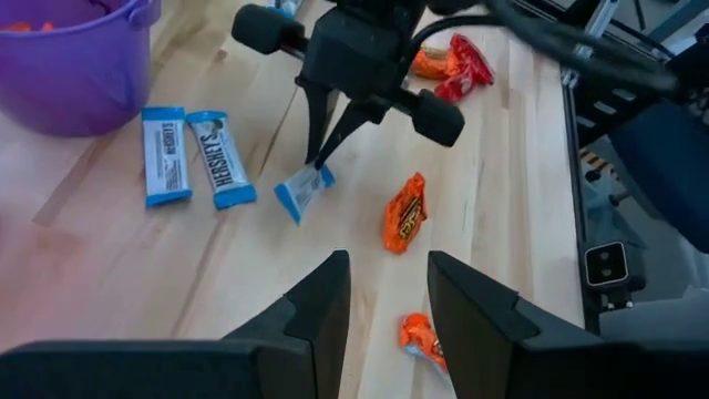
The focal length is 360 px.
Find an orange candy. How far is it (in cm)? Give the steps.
Position in the image: (404, 213)
Endpoints: (384, 246), (424, 182)
Size in pixels = sqrt((424 - 384)^2 + (246 - 182)^2) = 75 px
Actual size: about 7.1 cm
Distance from the camera = focal length * actual size / size in pixels = 360 * 7.1 / 75 = 34.1 cm
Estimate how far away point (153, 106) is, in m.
0.316
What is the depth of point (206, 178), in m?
0.303
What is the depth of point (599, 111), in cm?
69.4
